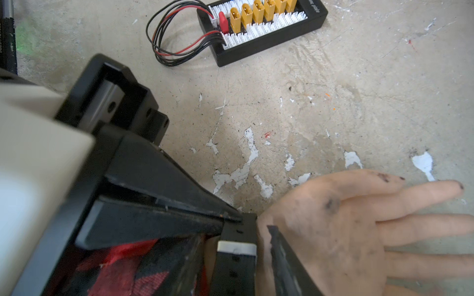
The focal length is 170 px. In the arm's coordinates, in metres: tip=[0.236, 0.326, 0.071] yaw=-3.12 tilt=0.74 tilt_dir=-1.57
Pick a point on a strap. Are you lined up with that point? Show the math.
Strap: at (237, 264)
Going straight down, the gripper lands at: (236, 242)
Gap right in the image ≈ 0.000 m
Gap up in the image ≈ -0.008 m
Image right, in the arm's axes = (cos(yaw), sin(yaw)) = (cos(-3.12), sin(-3.12)) = (-1.000, -0.022)
Image up, in the arm's axes = (-sin(yaw), cos(yaw)) = (0.022, -1.000)
Move = gap right × image right + gap up × image up = 0.000 × (-1.000, -0.022) + (-0.008) × (0.022, -1.000) = (0.000, 0.008) m
New position = tip + move = (0.236, 0.326) + (0.000, 0.008) = (0.236, 0.334) m
Length of the move = √(0.000² + 0.008²) = 0.008 m
Lined up (within 0.02 m)? 0.008 < 0.02, so yes
